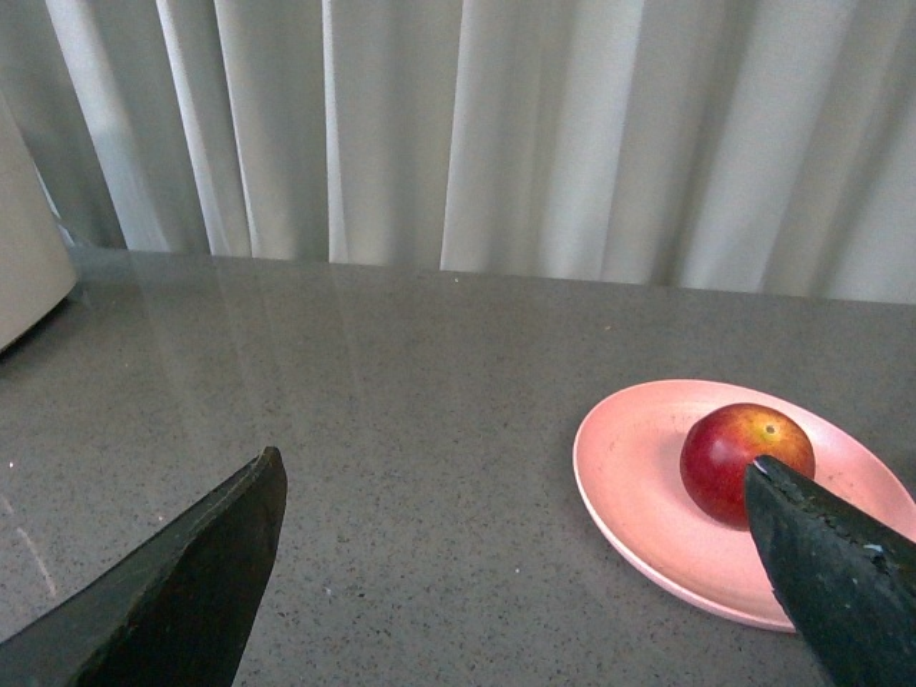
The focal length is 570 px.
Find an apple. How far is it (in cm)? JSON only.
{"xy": [736, 432], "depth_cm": 35.9}
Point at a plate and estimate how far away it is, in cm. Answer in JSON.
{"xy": [631, 435], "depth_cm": 46.0}
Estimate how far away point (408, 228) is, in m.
0.752
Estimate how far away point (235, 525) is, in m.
0.082
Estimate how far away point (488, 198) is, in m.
0.686
